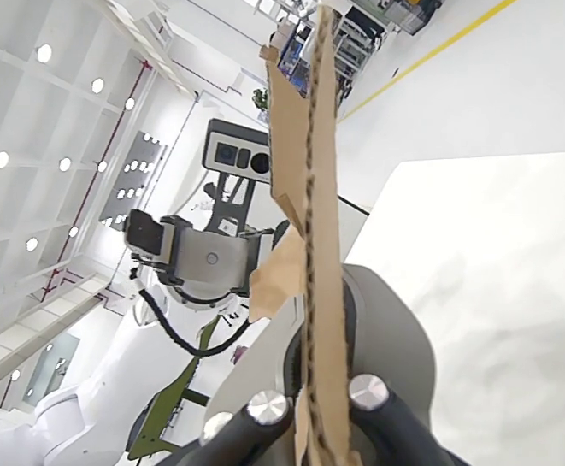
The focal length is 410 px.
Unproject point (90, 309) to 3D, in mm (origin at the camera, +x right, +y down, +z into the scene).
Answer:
(-2818, 1111, 6267)

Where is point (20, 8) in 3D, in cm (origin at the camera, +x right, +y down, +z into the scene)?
(-257.1, -220.7, 448.7)

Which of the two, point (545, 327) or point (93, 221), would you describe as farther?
point (93, 221)

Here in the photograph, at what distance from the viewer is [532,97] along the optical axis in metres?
1.160

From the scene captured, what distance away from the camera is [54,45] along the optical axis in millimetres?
5087

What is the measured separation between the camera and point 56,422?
0.530 meters

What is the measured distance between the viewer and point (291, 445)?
0.258 ft

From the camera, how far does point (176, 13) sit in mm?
4297

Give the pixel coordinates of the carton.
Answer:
(310, 201)

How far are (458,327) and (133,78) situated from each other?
6.774 metres

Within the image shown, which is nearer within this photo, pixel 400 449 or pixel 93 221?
pixel 400 449

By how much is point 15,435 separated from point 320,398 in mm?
617

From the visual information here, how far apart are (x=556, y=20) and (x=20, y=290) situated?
22.976ft

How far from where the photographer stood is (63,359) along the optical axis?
5.923m

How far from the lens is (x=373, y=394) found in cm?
7.9

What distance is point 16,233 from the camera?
601.5 centimetres

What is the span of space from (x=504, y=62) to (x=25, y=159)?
226.37 inches

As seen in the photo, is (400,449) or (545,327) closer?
(400,449)
